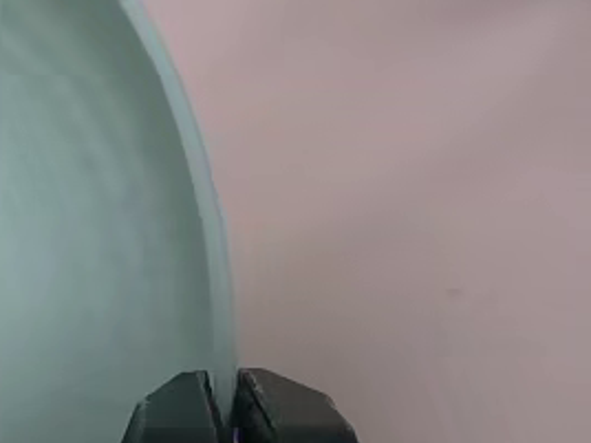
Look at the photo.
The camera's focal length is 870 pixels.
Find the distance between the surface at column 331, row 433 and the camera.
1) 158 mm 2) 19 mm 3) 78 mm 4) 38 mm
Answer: 3
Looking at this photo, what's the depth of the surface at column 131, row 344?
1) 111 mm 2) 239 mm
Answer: 1
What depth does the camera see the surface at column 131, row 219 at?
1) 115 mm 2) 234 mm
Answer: 1
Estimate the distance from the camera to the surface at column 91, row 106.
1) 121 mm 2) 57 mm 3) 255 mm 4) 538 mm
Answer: 1
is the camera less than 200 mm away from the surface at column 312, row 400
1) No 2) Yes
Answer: 2
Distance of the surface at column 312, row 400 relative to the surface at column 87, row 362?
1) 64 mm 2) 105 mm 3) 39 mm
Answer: 3
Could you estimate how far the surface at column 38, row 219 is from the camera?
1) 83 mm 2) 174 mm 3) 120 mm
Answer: 3
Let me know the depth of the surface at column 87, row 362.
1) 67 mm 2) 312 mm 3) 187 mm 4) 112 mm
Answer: 4
